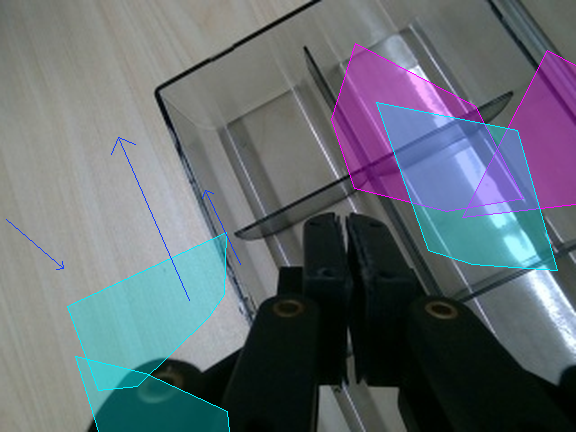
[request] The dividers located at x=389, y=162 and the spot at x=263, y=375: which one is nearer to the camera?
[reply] the spot at x=263, y=375
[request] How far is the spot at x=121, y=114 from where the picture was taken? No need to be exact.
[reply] roughly 0.21 m
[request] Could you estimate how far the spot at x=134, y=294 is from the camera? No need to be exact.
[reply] roughly 0.19 m
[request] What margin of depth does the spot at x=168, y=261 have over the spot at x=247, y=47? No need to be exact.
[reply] roughly 0.04 m
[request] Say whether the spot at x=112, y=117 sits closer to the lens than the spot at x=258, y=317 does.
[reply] no
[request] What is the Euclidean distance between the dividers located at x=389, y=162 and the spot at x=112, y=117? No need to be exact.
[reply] roughly 0.15 m
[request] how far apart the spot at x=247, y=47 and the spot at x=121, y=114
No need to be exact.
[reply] roughly 0.10 m
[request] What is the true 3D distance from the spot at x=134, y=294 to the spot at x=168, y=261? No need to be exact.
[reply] roughly 0.02 m
